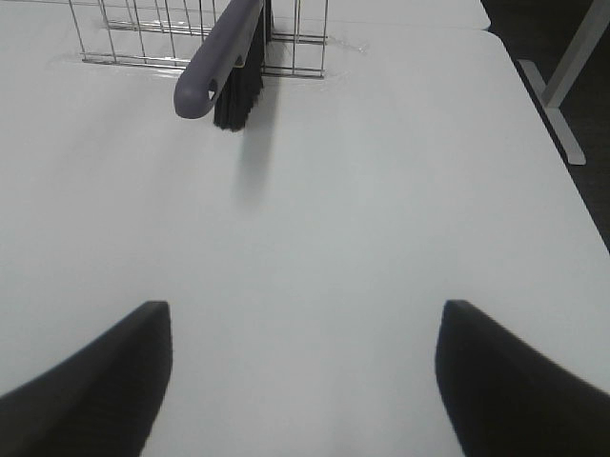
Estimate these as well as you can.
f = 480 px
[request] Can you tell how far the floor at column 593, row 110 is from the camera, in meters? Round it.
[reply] Its depth is about 1.84 meters.
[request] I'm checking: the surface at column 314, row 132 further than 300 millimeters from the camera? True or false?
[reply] true
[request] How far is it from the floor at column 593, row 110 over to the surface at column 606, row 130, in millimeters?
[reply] I get 118 millimeters.
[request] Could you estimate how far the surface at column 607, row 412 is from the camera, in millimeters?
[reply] Maybe 72 millimeters.
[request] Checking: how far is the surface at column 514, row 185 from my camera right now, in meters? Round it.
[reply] I'd say 0.50 meters.
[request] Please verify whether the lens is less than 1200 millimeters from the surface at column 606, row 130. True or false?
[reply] false
